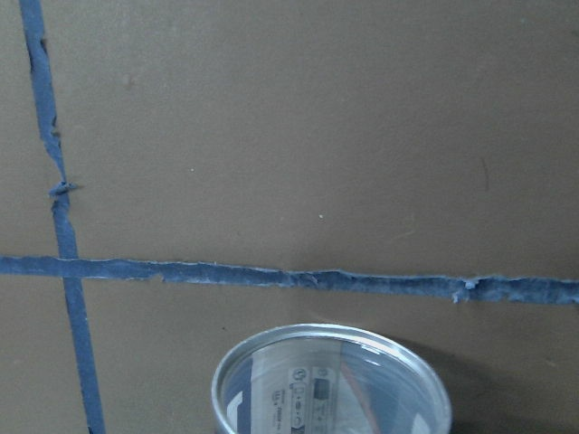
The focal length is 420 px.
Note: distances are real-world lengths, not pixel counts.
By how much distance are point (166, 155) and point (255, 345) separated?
84mm

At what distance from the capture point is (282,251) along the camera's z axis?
17.0 cm

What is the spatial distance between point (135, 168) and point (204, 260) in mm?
48

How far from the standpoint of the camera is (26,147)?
0.613 feet

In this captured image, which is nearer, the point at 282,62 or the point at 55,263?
the point at 282,62

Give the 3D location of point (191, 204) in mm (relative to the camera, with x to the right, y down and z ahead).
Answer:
(-41, -6, 175)

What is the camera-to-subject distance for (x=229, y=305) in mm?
181

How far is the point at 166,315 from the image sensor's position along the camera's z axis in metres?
0.189

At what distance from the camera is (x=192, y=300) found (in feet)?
0.606

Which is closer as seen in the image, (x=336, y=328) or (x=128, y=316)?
(x=336, y=328)

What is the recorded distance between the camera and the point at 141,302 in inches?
7.52

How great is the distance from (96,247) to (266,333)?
0.088m

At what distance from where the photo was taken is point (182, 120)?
168 millimetres

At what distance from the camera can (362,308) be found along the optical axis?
168 mm

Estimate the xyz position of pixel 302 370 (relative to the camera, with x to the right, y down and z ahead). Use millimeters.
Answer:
(5, 60, 167)

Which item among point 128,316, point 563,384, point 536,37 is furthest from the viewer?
point 128,316

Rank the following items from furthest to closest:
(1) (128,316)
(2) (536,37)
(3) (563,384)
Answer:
(1) (128,316), (3) (563,384), (2) (536,37)

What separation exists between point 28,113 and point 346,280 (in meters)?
0.154

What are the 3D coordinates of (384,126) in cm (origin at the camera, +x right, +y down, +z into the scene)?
(3.4, -3.4, 15.1)

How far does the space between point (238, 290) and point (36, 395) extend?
13.3 centimetres

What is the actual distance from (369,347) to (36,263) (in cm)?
15.8

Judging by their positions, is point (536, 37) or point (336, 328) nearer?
point (536, 37)

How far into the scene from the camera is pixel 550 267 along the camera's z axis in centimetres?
14.9
